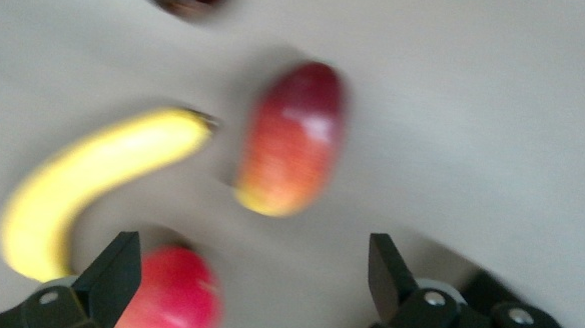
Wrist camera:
After a 2 in push forward along its pointing axis, is the end effector still shy of the banana near [142, 143]?

Yes

If the end effector should aim straight at the banana near [142, 143], what in-plane move is needed in inches? A rough figure will do.

3 left, then 1 up

